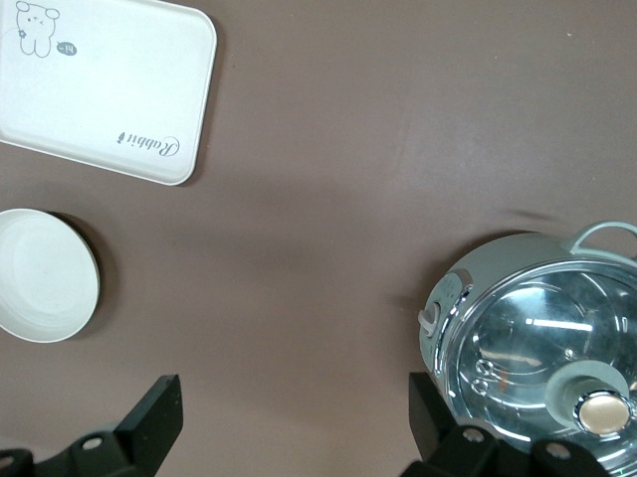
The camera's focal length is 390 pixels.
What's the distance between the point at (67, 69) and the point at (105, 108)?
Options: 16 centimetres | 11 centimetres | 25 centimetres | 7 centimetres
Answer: 7 centimetres
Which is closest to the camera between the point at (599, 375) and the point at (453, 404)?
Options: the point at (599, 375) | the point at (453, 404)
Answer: the point at (599, 375)
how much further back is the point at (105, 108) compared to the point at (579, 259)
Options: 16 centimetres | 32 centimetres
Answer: 16 centimetres
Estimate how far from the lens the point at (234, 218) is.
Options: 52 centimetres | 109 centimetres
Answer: 52 centimetres
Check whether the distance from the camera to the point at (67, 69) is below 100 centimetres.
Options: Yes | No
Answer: Yes
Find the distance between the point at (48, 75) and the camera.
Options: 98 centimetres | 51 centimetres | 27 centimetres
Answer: 51 centimetres
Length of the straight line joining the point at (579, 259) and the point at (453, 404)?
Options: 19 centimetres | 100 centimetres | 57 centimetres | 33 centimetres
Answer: 19 centimetres
